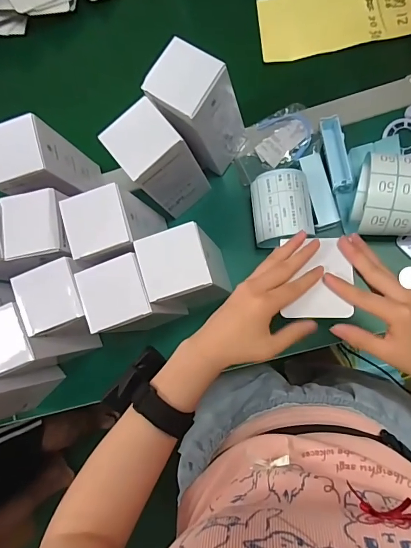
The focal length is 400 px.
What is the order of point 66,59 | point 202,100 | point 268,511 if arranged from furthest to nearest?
1. point 66,59
2. point 202,100
3. point 268,511

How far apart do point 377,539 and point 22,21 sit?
0.84m

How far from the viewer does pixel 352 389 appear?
17.31 inches

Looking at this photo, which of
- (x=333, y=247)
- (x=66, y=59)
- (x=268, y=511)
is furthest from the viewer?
(x=66, y=59)

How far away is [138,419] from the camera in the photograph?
0.37 meters

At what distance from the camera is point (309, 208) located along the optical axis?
51.6 centimetres

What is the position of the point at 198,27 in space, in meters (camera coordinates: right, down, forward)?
(-0.009, -0.447, 0.753)

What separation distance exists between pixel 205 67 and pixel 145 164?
0.12 metres

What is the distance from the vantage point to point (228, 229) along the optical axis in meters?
0.62

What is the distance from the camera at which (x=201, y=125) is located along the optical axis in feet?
1.53

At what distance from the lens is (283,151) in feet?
1.88

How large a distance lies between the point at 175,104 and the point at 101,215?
0.14 metres

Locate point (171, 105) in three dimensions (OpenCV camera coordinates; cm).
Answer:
(-3.6, -18.3, 45.0)

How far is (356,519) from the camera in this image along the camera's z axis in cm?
21.3

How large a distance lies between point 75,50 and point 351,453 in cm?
77.4

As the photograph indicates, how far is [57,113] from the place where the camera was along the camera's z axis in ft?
2.72

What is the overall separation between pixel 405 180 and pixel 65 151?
1.402 feet

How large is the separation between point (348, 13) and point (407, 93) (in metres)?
0.15

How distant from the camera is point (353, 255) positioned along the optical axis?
0.37 meters

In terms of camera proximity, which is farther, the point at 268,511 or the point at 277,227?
the point at 277,227

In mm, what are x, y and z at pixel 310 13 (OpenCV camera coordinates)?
(159, -386, 601)

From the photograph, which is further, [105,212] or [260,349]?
[105,212]
